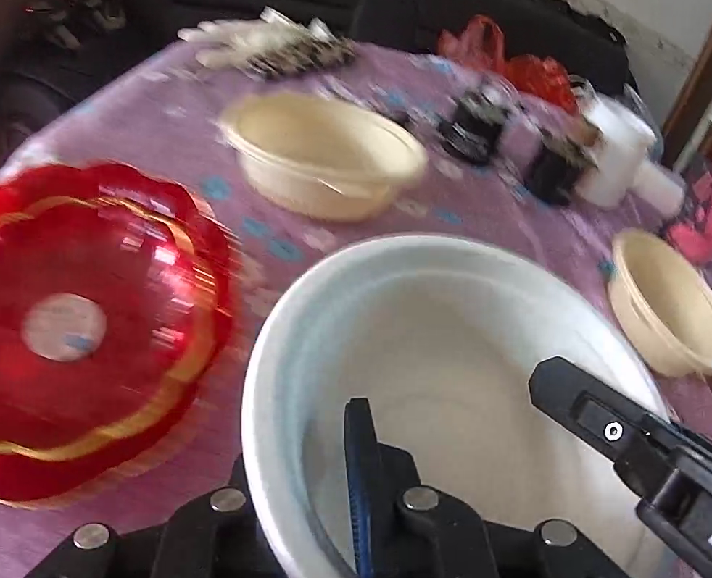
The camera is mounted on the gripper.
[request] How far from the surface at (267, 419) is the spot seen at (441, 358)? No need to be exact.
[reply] 3 inches
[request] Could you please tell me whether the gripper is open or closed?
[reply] The gripper is open, with its jaws spread apart.
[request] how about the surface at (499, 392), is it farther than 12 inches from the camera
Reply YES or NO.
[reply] NO
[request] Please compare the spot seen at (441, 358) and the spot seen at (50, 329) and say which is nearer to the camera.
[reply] The spot seen at (441, 358)
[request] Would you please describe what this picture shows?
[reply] A black gripper is at a large white bowl on a table with a purple patterned cloth, with shiny red scalloped dishes, cream-colored bowls, dark jars and red plastic bags around it.
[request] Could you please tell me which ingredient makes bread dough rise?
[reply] Usually yeast.
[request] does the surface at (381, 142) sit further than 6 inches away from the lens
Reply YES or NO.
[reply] YES
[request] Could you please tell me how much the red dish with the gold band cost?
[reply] I'm afraid I can't tell its price from the photo.
